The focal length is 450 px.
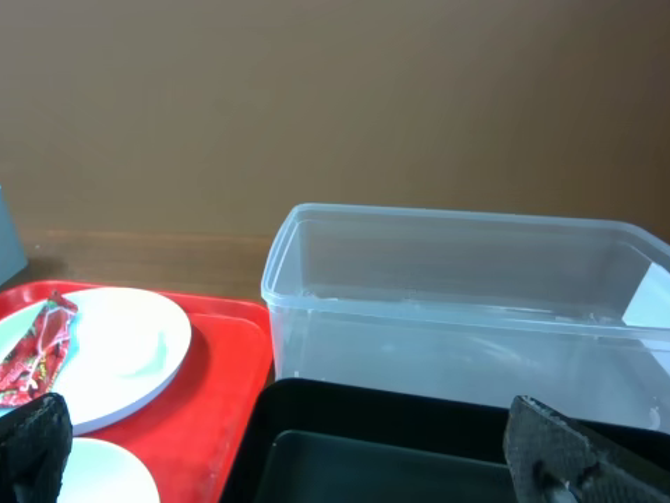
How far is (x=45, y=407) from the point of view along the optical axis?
80mm

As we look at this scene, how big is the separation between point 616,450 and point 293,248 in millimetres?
329

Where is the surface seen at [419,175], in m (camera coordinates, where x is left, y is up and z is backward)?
(-0.107, 0.098, -0.598)

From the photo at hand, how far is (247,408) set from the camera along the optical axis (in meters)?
0.333

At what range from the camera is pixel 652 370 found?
0.995ft

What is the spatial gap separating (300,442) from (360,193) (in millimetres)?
365

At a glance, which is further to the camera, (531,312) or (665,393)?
(531,312)

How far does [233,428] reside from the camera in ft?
1.055

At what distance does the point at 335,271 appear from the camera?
475 millimetres

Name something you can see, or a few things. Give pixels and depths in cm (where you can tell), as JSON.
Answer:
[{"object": "tub", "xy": [473, 315]}, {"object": "black tray", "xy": [404, 447], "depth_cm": 31.6}]

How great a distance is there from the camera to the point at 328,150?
22.96 inches

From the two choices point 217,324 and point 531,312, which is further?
point 531,312

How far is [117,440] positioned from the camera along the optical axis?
301 millimetres

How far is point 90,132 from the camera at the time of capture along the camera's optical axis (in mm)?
568

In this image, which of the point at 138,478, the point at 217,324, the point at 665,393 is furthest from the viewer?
the point at 217,324

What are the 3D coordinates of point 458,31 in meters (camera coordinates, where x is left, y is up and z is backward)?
(-0.138, 0.248, -0.525)

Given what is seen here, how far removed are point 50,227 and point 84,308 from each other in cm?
27.8

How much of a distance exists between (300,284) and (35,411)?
376 mm
